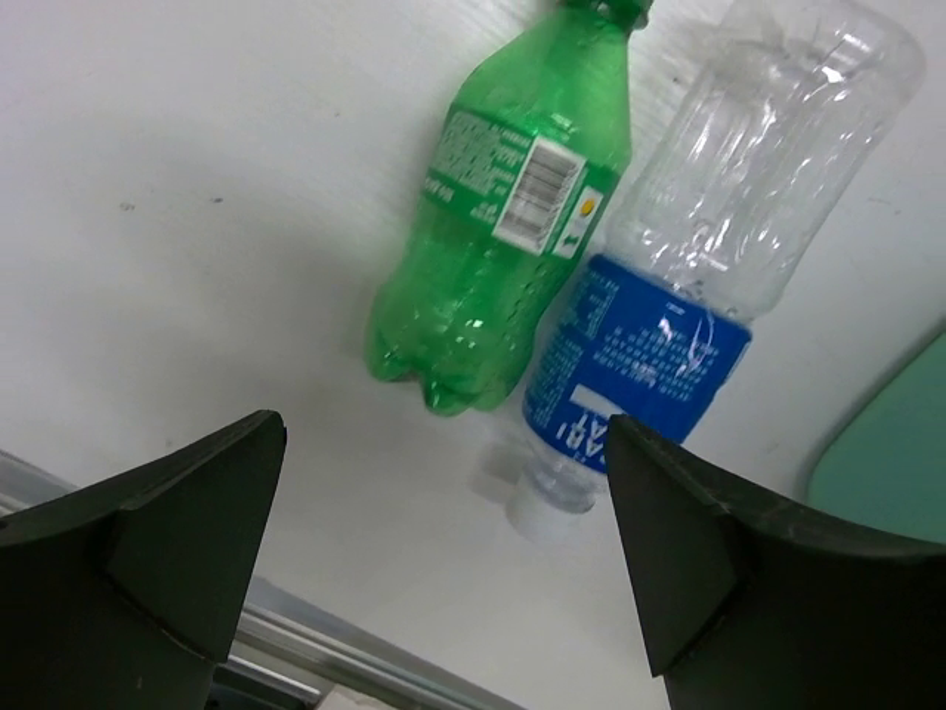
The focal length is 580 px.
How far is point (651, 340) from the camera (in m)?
0.192
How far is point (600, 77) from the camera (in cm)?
17.2
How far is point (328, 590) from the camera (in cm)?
29.8
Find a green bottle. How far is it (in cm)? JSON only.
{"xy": [534, 151], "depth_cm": 16.5}
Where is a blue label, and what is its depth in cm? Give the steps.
Pixel: (636, 351)
Edge pixels: (587, 466), (673, 294)
Span in the image = √((673 - 587)² + (466 - 294)²) = 192 px
Real span ≈ 6.7 cm
Distance = focal length × real span / span in the image = 580 × 6.7 / 192 = 20.2 cm
